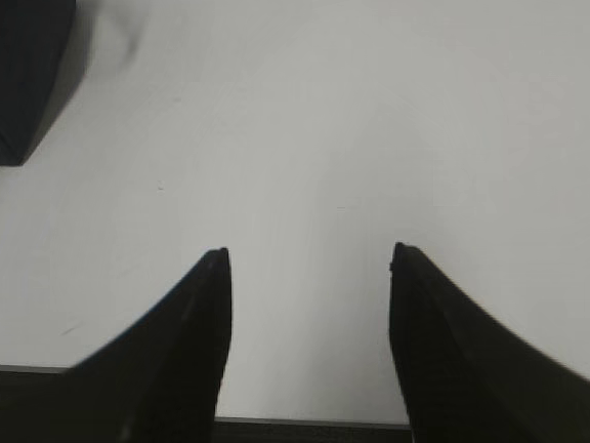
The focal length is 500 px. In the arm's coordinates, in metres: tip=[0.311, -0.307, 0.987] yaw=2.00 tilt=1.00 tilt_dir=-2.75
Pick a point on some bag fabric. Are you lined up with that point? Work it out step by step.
Bag fabric: at (29, 2)
Spot straight below the gripper: (281, 423)
Offset right in the picture ≈ -0.226 m
Offset up in the picture ≈ 0.329 m
Picture right, in the arm's axes = (cos(yaw), sin(yaw)) = (cos(2.00), sin(2.00)) = (-0.416, 0.909)
Picture up, in the arm's axes = (-sin(yaw), cos(yaw)) = (-0.909, -0.416)
Move = offset right * picture right + offset up * picture up = -0.226 * (-0.416, 0.909) + 0.329 * (-0.909, -0.416) = (-0.205, -0.342) m
Target = tip + move = (0.311, -0.307) + (-0.205, -0.342) = (0.106, -0.649) m
Distance to move = sqrt((-0.205)^2 + (-0.342)^2) = 0.399 m
Lined up (within 0.02 m)? 0.399 >= 0.02, so no
